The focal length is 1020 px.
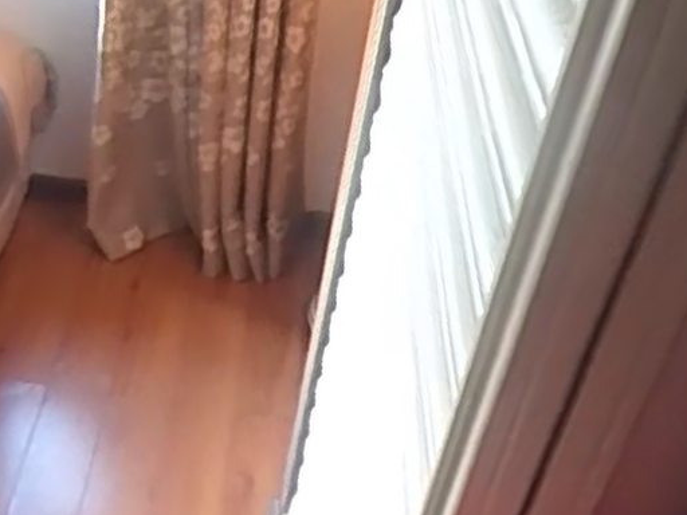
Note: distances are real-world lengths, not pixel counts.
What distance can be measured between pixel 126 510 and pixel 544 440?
1430 millimetres

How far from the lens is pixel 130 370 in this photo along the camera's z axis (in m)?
2.14

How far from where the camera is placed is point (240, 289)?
2342mm

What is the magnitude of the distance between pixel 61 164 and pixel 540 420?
206.8 cm

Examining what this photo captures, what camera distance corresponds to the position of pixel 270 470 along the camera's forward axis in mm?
1927

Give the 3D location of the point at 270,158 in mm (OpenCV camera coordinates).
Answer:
(-160, -214, 2214)

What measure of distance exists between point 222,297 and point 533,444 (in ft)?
6.14

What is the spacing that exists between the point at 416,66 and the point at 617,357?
37.05 inches

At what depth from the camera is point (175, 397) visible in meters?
2.11

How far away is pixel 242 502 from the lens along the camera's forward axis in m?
1.83

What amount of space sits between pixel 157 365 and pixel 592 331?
1789 mm

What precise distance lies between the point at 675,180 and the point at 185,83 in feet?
6.04

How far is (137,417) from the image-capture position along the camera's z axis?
6.671 feet

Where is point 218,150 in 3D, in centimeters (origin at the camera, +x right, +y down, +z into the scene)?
(-27.9, -23.6, 224.7)

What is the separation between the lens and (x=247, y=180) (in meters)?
2.26

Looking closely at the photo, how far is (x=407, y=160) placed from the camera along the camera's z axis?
1.48 meters

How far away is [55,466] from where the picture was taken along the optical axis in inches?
72.90

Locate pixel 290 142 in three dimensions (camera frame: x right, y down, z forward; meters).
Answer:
(-0.116, -0.247, 2.203)
